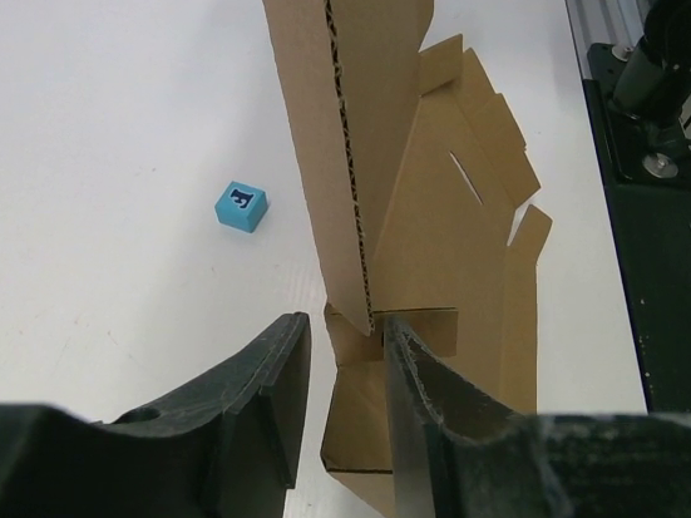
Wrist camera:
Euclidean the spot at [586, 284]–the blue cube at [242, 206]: 10.4 in
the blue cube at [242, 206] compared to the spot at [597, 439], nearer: The spot at [597, 439]
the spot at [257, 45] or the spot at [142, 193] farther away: The spot at [257, 45]
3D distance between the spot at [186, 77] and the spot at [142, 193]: 5.8 in
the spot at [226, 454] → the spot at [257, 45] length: 20.4 in
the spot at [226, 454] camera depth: 2.4 in
